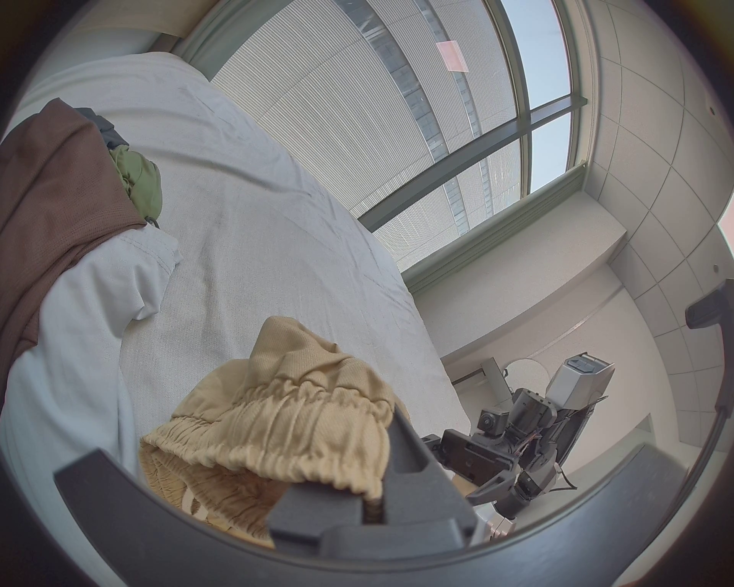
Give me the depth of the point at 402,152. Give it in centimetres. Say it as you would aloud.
One hundred fourteen centimetres.
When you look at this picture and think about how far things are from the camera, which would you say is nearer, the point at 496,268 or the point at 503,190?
The point at 503,190.
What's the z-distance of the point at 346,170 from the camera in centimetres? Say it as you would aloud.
One hundred twelve centimetres.
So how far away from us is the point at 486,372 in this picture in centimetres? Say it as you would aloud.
Two hundred three centimetres.
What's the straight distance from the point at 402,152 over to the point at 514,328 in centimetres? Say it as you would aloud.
Two hundred twenty-six centimetres.
